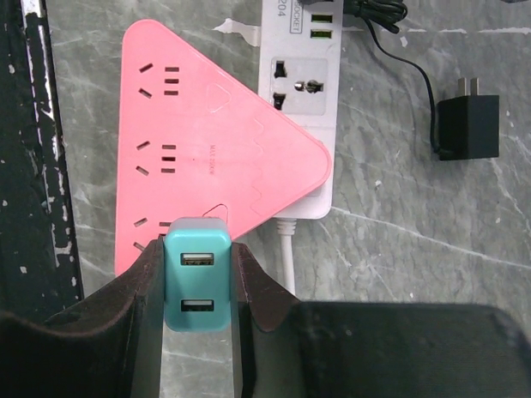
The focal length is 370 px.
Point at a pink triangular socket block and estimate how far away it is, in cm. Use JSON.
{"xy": [220, 159], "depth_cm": 20.1}
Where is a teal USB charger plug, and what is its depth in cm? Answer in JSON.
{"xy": [196, 242], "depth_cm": 14.0}
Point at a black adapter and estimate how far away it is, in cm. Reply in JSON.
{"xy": [469, 111], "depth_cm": 27.6}
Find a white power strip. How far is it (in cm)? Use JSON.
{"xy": [300, 51], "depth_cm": 22.4}
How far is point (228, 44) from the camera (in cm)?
25.0
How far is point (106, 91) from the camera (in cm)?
23.1
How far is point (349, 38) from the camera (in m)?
0.274
